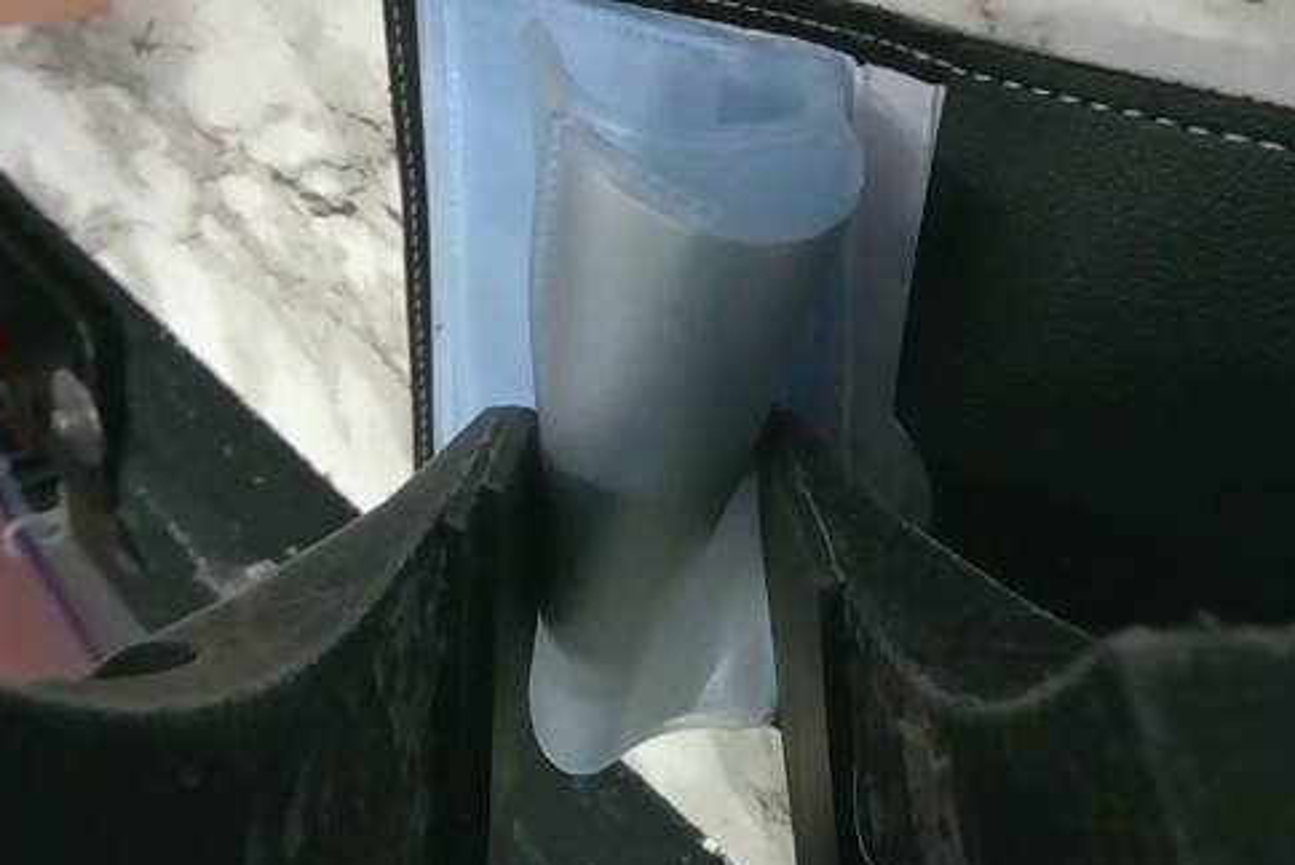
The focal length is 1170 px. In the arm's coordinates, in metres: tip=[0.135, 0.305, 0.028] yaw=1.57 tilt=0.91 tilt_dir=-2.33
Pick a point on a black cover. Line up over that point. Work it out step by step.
Black cover: pixel (1272, 325)
Spot straight below the gripper: (735, 395)
Gap right in the image ~ 0.069 m
Gap up in the image ~ 0.027 m
Image right, in the arm's axes = (cos(yaw), sin(yaw)) = (cos(1.57), sin(1.57)) = (0.001, 1.000)
Image up, in the arm's axes = (-sin(yaw), cos(yaw)) = (-1.000, 0.001)
Move = gap right * image right + gap up * image up = 0.069 * (0.001, 1.000) + 0.027 * (-1.000, 0.001) = (-0.027, 0.069) m
Target = tip + move = (0.135, 0.305) + (-0.027, 0.069) = (0.108, 0.374) m
Length of the move = sqrt((-0.027)**2 + 0.069**2) = 0.074 m
Lined up to begin with (within 0.02 m)? 0.074 >= 0.02, so no
